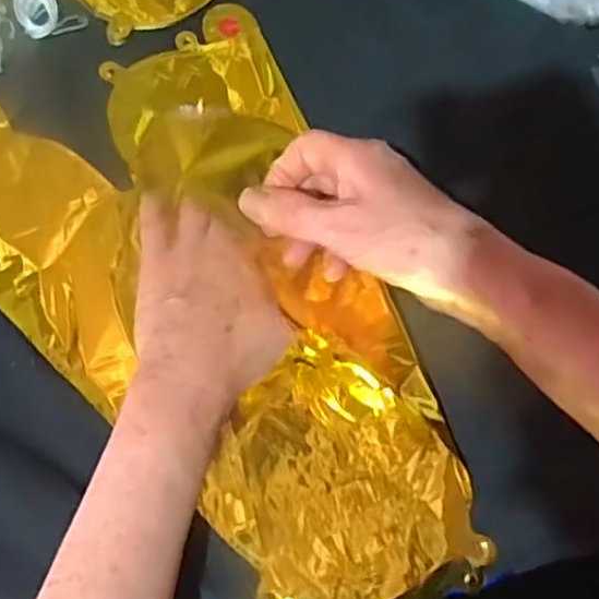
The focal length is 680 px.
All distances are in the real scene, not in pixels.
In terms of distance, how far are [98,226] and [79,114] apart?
0.305 ft

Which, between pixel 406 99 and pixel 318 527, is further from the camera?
pixel 406 99

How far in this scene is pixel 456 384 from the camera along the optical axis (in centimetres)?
41.6

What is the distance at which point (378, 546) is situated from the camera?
377 millimetres

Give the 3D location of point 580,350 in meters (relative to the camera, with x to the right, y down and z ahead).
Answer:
(0.123, 0.023, 0.315)

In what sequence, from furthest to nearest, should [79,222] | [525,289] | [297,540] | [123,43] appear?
[123,43] → [79,222] → [297,540] → [525,289]

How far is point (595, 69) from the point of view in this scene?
0.488 m

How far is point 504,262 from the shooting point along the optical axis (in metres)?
0.319

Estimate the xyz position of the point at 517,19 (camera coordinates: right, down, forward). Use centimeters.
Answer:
(15.2, -19.7, 49.7)

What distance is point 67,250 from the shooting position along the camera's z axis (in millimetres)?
428

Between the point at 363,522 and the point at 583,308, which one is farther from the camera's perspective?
the point at 363,522

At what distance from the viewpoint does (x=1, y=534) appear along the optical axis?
0.361 metres

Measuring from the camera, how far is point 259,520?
1.241 ft

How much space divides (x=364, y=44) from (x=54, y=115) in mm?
229

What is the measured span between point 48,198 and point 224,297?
0.145 m

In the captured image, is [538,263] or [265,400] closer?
[538,263]

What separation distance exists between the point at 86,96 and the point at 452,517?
36.7 cm

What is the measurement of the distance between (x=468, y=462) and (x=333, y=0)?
0.341 m

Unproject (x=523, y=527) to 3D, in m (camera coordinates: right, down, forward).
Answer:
(0.126, 0.130, 0.403)

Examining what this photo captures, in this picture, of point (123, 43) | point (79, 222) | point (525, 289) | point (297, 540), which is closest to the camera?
point (525, 289)

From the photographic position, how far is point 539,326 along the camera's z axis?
31.7 cm

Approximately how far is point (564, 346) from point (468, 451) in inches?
4.74

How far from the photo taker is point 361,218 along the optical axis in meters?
0.333
